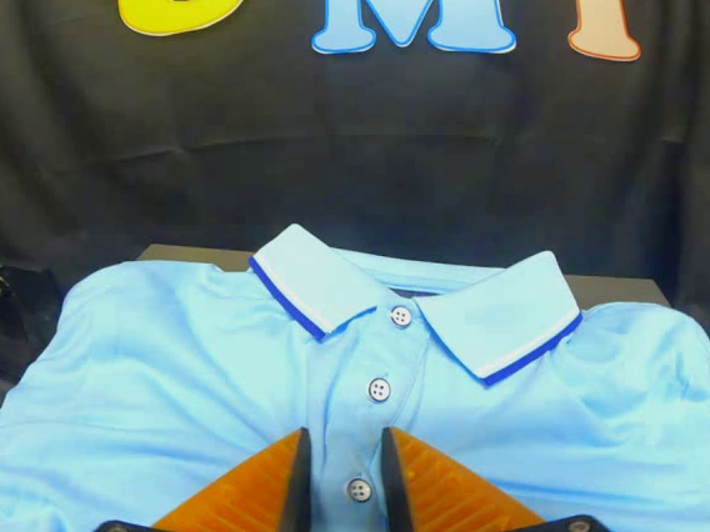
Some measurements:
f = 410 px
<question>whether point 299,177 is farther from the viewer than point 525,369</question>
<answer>yes</answer>
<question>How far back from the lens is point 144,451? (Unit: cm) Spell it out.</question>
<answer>thirteen centimetres</answer>
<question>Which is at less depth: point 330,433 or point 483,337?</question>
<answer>point 330,433</answer>
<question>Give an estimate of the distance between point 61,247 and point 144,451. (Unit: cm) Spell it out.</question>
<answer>eighty-nine centimetres</answer>
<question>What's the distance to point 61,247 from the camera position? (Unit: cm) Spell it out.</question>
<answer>seventy-seven centimetres</answer>
